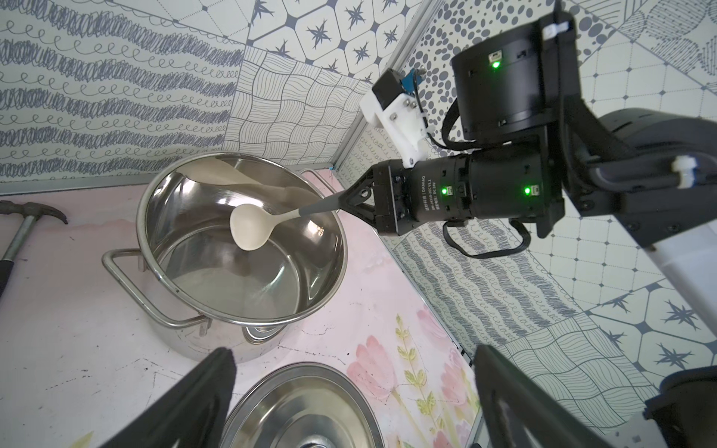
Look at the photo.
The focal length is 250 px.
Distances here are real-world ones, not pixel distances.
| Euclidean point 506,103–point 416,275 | 65.9 cm |
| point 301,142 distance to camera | 70.6 cm |
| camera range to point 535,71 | 15.9 cm |
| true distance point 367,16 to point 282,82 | 22.6 cm |
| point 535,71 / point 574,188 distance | 7.5 cm |
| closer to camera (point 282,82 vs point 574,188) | point 574,188 |
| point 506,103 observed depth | 16.7 cm |
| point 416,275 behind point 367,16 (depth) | 23.7 cm |
